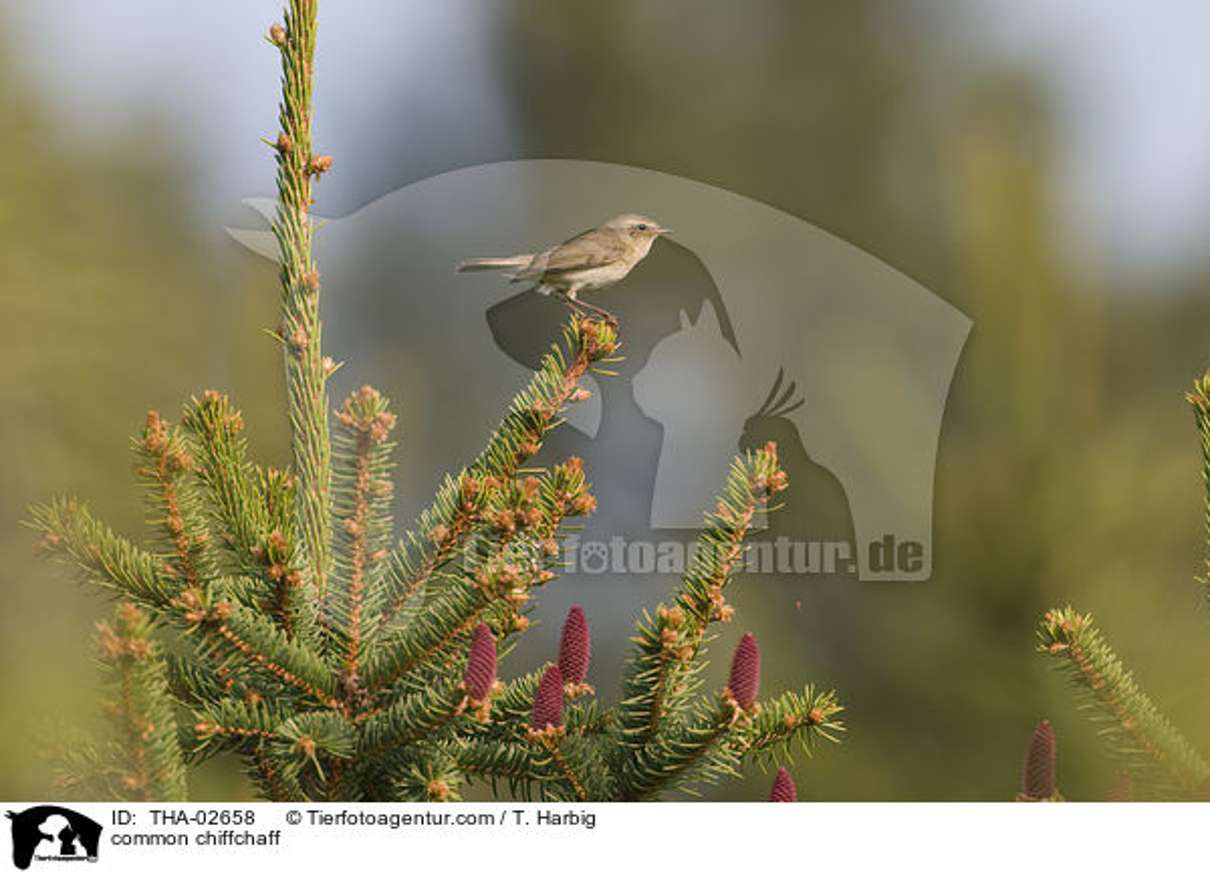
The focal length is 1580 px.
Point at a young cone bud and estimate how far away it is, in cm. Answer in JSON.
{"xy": [480, 664], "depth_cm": 79.8}
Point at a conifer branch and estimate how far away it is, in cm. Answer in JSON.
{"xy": [493, 464], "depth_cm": 90.1}
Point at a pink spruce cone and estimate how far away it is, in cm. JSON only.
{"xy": [745, 672], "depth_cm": 82.8}
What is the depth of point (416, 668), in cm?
84.1
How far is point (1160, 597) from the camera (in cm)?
132.7
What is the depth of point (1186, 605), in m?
1.31
